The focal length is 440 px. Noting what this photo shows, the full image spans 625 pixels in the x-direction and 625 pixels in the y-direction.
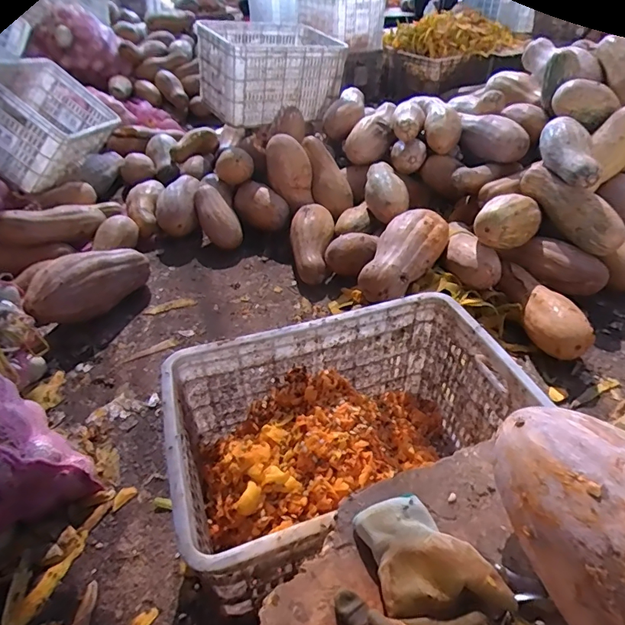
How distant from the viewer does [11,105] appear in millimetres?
1237

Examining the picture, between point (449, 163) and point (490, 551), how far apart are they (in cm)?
128.9

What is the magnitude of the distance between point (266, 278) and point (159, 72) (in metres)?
1.514

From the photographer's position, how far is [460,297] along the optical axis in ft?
3.878

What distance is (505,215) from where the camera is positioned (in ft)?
3.558

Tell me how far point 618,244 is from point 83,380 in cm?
136.7

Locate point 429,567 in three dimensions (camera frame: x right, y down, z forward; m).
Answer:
(0.112, 0.245, 0.426)

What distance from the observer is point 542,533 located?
1.222 feet

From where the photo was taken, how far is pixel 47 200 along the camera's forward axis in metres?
1.391

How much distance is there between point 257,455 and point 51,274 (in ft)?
2.284

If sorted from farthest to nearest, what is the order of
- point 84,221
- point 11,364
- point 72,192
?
point 72,192 → point 84,221 → point 11,364

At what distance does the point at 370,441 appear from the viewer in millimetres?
736

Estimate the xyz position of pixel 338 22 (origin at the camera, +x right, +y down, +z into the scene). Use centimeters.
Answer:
(13.5, -149.0, 227.9)

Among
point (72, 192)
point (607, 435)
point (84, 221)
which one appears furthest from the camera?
point (72, 192)

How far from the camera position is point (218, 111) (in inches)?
64.00

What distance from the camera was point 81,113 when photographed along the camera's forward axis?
5.622ft

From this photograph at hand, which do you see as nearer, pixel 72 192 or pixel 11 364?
pixel 11 364

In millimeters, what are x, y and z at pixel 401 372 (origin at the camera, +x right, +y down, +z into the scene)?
(186, 126, 929)

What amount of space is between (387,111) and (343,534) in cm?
150.5

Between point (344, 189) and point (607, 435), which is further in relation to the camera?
point (344, 189)

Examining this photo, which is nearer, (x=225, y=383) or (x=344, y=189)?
(x=225, y=383)

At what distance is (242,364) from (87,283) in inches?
21.46

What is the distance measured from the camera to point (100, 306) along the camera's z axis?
3.686ft
